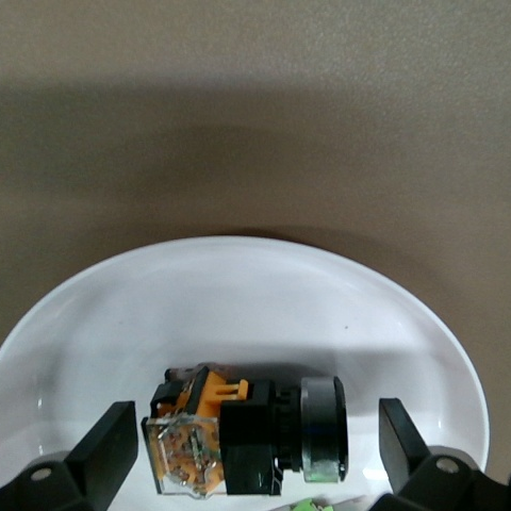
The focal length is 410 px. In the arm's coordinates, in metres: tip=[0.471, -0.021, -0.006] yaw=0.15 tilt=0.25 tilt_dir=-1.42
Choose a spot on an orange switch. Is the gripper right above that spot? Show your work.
Orange switch: at (245, 432)
Going straight down, the gripper lands at: (257, 407)
Gap right in the picture ≈ -0.002 m
Gap up in the picture ≈ 0.013 m (as if seen from straight overhead; perspective puts the point's pixel below the landing spot)
Picture right, in the arm's axes = (cos(yaw), sin(yaw)) = (cos(0.15), sin(0.15)) = (0.989, 0.149)
Picture up, in the arm's axes = (-sin(yaw), cos(yaw)) = (-0.149, 0.989)
Move = gap right × picture right + gap up × picture up = -0.002 × (0.989, 0.149) + 0.013 × (-0.149, 0.989) = (-0.004, 0.013) m
Goal = tip + move = (0.471, -0.021) + (-0.004, 0.013) = (0.467, -0.008) m
Distance to move = √((-0.004)² + 0.013²) = 0.014 m
Lined up (within 0.02 m)? 0.014 < 0.02, so yes
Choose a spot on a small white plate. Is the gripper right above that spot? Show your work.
Small white plate: at (230, 277)
Going straight down, the gripper lands at: (257, 407)
Gap right in the picture ≈ -0.007 m
Gap up in the picture ≈ 0.058 m
Picture right, in the arm's axes = (cos(yaw), sin(yaw)) = (cos(0.15), sin(0.15)) = (0.989, 0.149)
Picture up, in the arm's axes = (-sin(yaw), cos(yaw)) = (-0.149, 0.989)
Move = gap right × picture right + gap up × picture up = -0.007 × (0.989, 0.149) + 0.058 × (-0.149, 0.989) = (-0.016, 0.056) m
Goal = tip + move = (0.471, -0.021) + (-0.016, 0.056) = (0.455, 0.035) m
Distance to move = √((-0.016)² + 0.056²) = 0.058 m
Lined up (within 0.02 m)? 0.058 ≥ 0.02, so no
